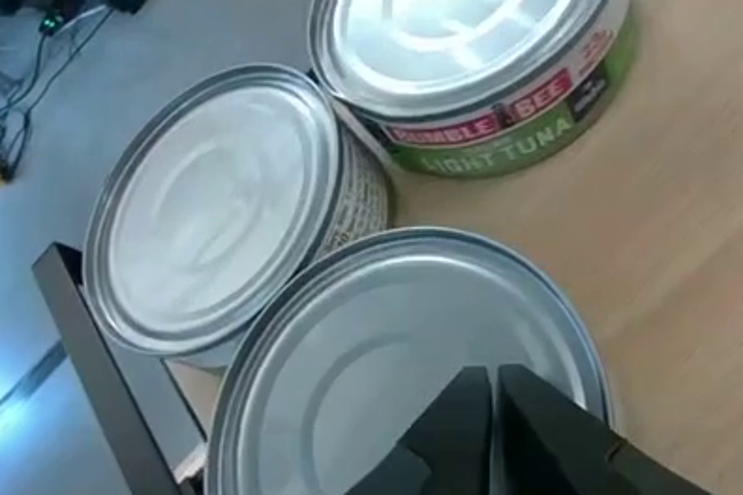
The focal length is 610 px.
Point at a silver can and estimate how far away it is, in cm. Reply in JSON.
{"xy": [473, 40], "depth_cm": 14.2}
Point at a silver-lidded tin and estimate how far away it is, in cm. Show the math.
Position in the image: (244, 184)
Opposite edges: (97, 320), (335, 116)
Size in the image = √((335 - 97)² + (320 - 116)²) = 313 px
Physical size ≈ 8.2 cm
Depth = focal length × physical size / size in the image = 610 × 8.2 / 313 = 16.0 cm
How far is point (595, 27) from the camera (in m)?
0.137
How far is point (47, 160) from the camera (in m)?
2.202
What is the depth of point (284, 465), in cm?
12.8
